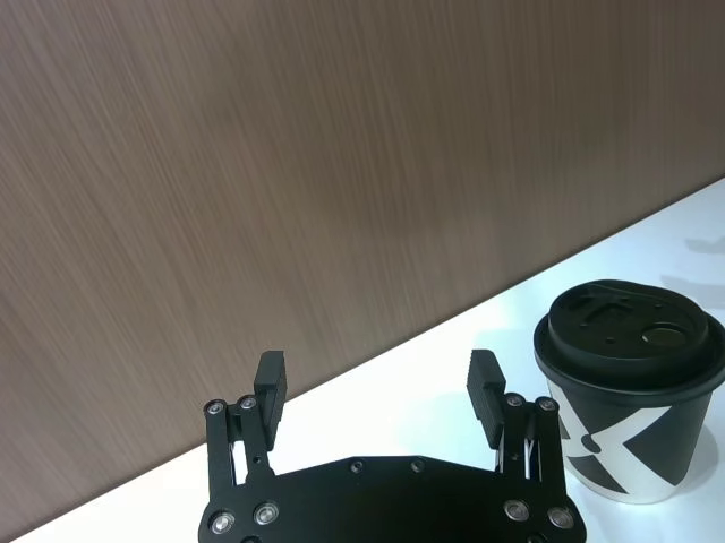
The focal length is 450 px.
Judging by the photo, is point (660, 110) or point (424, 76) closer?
point (424, 76)

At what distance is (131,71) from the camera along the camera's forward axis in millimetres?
294

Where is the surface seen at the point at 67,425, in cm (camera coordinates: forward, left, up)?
(34.5, 23.0, -11.9)

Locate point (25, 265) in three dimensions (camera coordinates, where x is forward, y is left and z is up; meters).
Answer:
(0.301, 0.229, 0.006)

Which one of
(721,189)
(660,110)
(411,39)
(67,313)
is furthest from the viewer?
(721,189)

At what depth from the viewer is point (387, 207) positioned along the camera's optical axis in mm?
407

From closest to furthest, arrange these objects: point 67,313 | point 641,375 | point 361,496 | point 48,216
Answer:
point 361,496 → point 641,375 → point 48,216 → point 67,313

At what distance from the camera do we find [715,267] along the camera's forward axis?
1.422 ft

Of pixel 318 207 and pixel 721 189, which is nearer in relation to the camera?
pixel 318 207

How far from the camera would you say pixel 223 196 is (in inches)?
13.50

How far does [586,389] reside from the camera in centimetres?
21.7

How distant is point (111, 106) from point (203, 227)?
0.101m

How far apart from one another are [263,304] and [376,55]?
0.743ft

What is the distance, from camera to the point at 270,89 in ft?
1.095

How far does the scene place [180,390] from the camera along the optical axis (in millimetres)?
376

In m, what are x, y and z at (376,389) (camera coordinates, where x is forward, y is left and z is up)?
(0.404, -0.014, -0.105)

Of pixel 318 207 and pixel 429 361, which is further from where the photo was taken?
pixel 429 361

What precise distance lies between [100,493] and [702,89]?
30.35 inches

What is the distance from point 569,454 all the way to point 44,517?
0.404 m

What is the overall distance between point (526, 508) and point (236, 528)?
6.9 centimetres

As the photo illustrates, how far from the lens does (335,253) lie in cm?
39.9

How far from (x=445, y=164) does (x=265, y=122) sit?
17.2 cm

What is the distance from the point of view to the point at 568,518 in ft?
0.337
